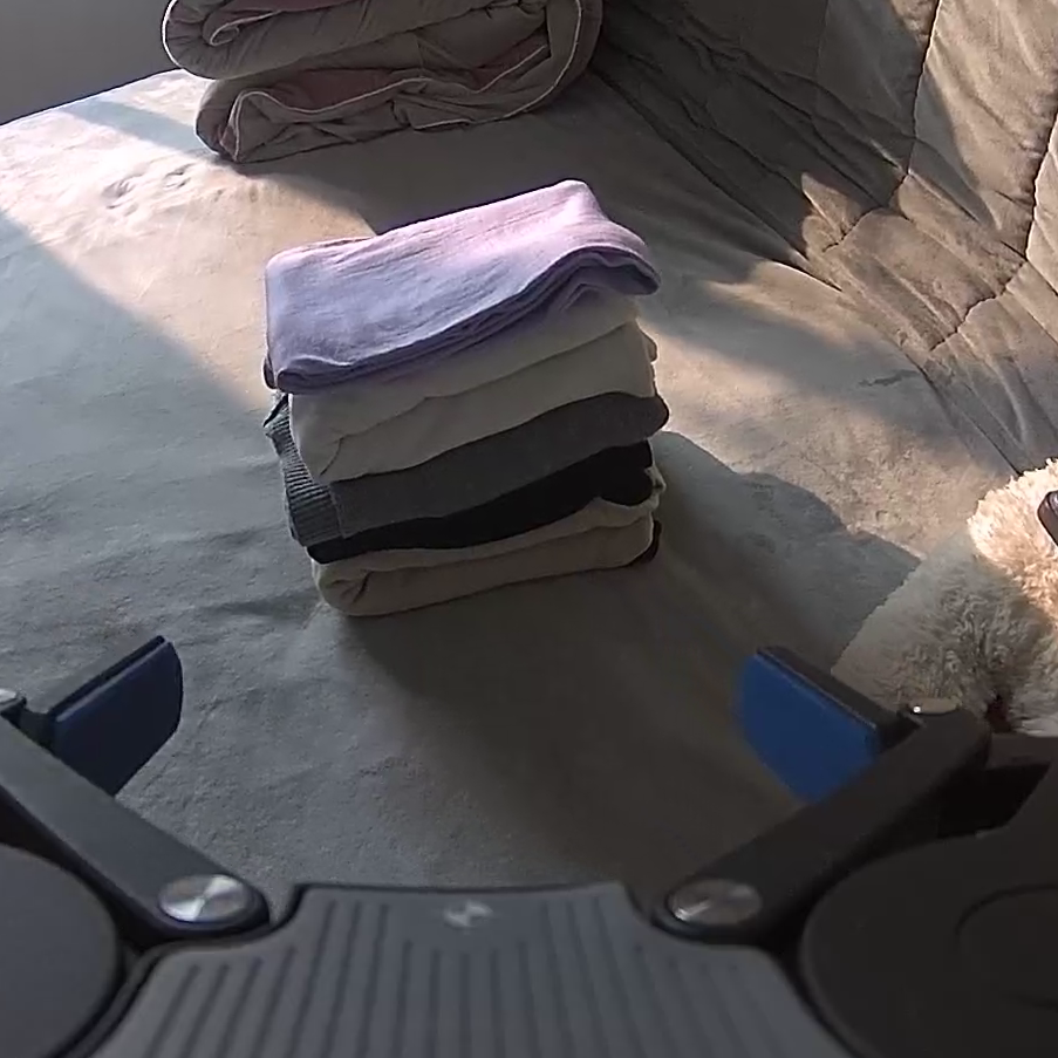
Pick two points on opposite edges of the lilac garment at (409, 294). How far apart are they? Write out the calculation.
Actual size ≈ 17.6 cm
Edges: (267, 329), (640, 238)
Size in pixels = √((640 - 267)² + (329 - 238)²) = 384 px
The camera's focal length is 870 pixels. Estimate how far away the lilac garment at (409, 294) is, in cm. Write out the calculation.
Distance from the camera = focal length × actual size / size in pixels = 870 × 17.6 / 384 = 39.9 cm
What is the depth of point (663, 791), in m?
0.375
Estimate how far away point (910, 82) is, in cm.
56.7
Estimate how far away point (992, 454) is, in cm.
47.2
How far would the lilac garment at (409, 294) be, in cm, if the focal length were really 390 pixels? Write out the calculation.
Distance from the camera = focal length × actual size / size in pixels = 390 × 17.6 / 384 = 17.9 cm
